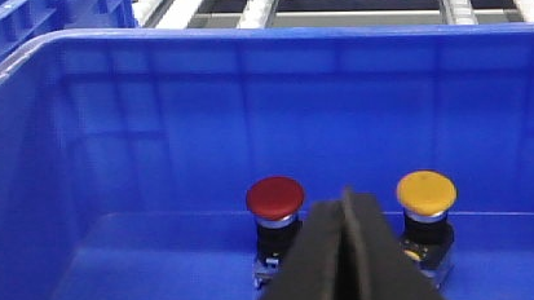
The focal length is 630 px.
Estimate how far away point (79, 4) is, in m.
0.59
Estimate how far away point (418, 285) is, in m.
0.08
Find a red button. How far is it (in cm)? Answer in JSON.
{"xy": [276, 197], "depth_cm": 41.2}
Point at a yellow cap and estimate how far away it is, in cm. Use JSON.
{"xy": [426, 193], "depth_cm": 40.8}
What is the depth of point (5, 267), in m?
0.38
